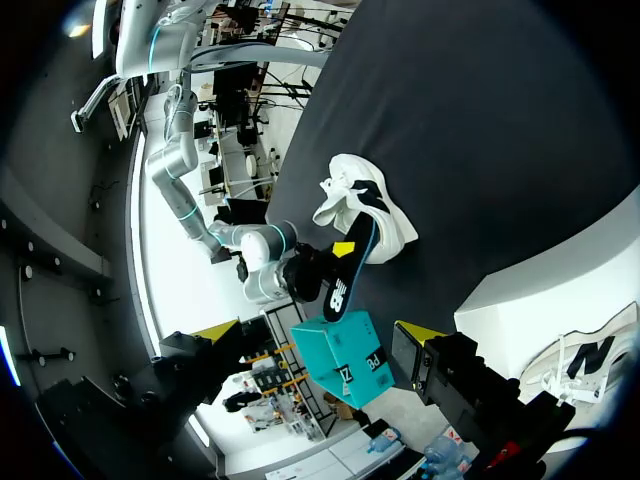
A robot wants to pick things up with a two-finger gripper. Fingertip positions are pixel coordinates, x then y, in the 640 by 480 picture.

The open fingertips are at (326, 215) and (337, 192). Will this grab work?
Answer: No

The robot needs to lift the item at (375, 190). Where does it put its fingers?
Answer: [[324, 192], [329, 230]]

